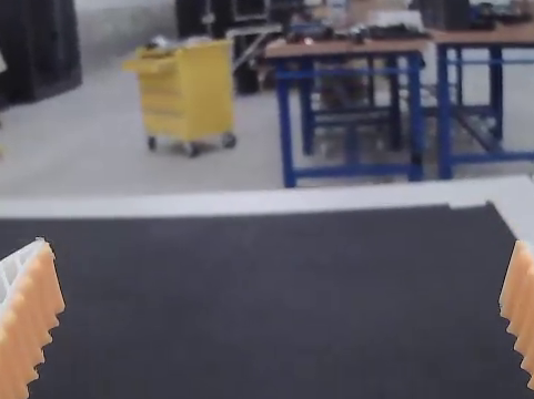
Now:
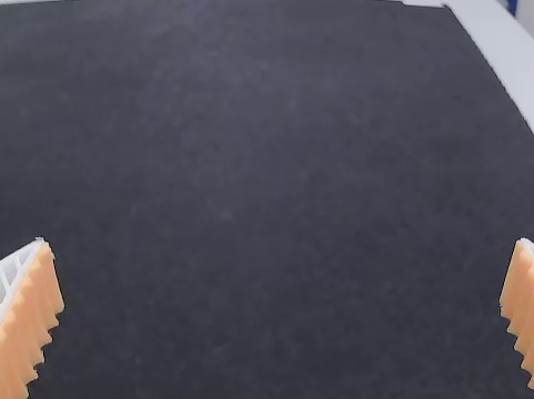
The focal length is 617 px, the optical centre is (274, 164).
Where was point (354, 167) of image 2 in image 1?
[404, 387]
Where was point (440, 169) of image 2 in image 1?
[481, 378]
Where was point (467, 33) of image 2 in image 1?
[509, 231]
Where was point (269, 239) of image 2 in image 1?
out of view
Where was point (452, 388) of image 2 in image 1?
out of view
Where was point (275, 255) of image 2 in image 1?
out of view
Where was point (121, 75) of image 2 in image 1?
[186, 304]
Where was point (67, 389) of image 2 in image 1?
out of view
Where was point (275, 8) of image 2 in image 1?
[327, 225]
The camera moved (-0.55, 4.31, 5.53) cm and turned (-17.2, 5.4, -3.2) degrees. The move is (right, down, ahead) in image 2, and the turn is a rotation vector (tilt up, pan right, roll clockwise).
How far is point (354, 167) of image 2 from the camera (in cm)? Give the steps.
Same point in image 1: (404, 387)
Lens distortion: too large to triangulate
Estimated depth ≈ 50.3 cm
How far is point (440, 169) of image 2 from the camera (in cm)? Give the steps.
Same point in image 1: (481, 378)
Lens distortion: too large to triangulate
Estimated depth ≈ 50.3 cm
